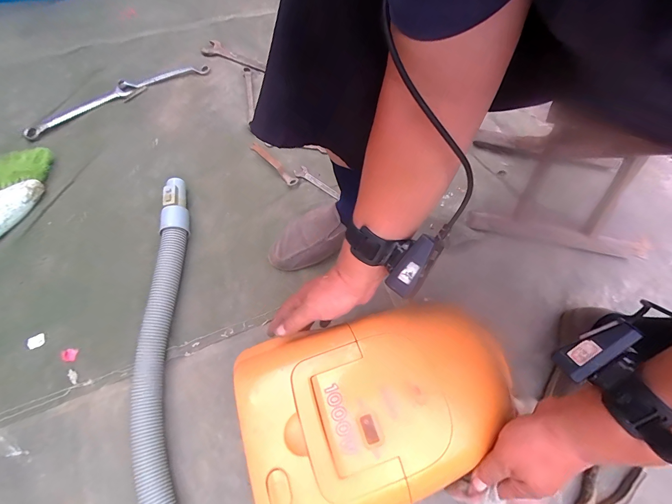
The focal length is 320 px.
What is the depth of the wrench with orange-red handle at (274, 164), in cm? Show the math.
Edges: (252, 144), (295, 185)
True span across the view ≈ 12.9 cm
Span in the image = √((295 − 252)² + (185 − 144)²) = 59 px
Depth = focal length × true span ÷ span in the image = 320 × 12.9 ÷ 59 = 70.0 cm
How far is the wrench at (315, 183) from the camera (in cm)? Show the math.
Edges: (298, 170), (337, 199)
True span across the view ≈ 10.2 cm
Span in the image = √((337 − 298)² + (199 − 170)²) = 49 px
Depth = focal length × true span ÷ span in the image = 320 × 10.2 ÷ 49 = 66.6 cm
